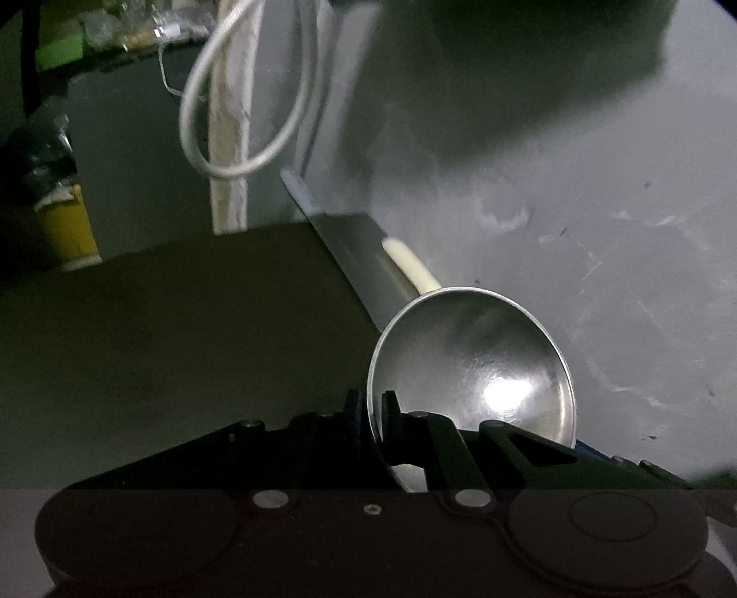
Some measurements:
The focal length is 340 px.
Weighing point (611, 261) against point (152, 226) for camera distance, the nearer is point (611, 261).
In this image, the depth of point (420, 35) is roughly 9.5 inches.
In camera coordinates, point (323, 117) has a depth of 17.1 inches.
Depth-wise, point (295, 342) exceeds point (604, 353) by 2.9 inches.
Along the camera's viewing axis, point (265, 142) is 19.6 inches out.
